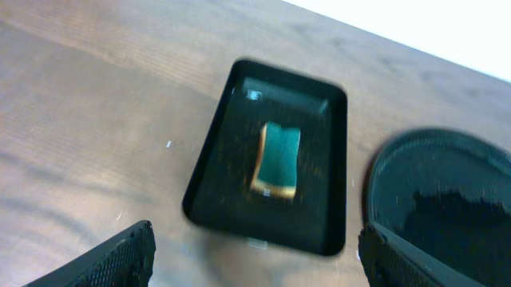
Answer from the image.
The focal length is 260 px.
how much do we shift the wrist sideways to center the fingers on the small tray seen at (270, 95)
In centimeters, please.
2.0 to the right
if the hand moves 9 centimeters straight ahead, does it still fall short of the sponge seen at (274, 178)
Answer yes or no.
Yes.
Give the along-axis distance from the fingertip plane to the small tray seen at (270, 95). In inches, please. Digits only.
13.6
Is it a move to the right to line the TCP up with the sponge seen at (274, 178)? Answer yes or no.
Yes.
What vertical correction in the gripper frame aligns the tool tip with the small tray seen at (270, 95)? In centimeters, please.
4.3 down
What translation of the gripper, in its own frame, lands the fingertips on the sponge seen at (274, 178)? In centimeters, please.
2.1 to the right / 10.8 down / 19.9 forward
